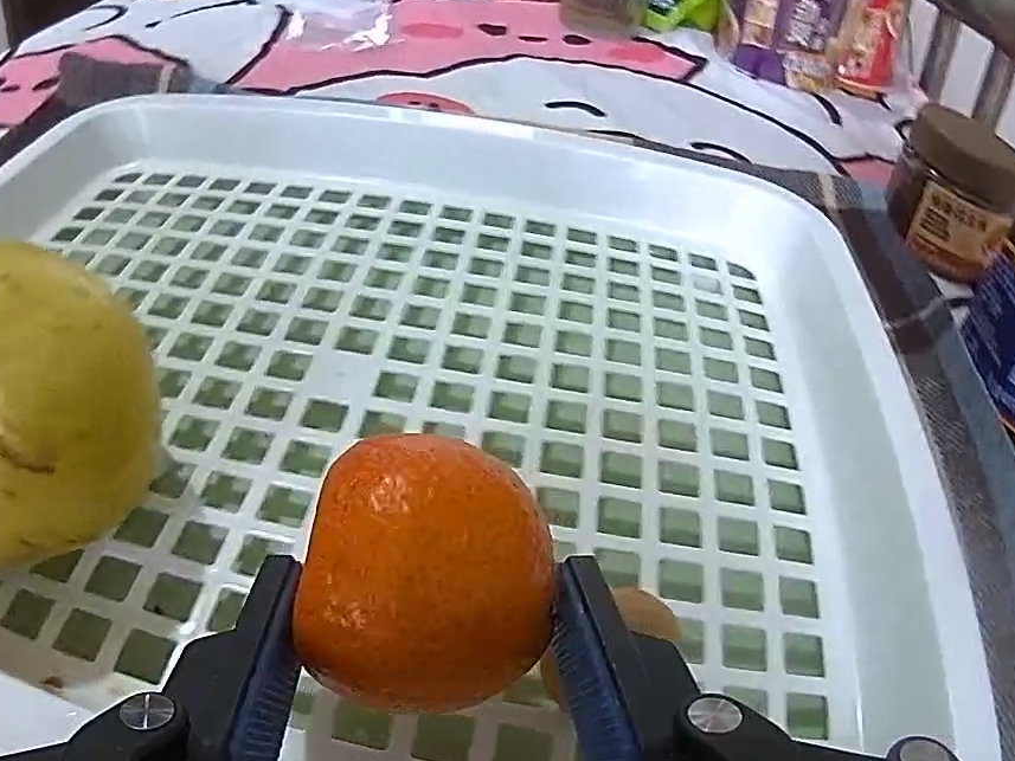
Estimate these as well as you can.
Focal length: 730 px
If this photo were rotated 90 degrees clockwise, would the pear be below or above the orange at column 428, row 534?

Above.

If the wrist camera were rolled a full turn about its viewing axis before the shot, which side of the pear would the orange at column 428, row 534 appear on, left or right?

Right.

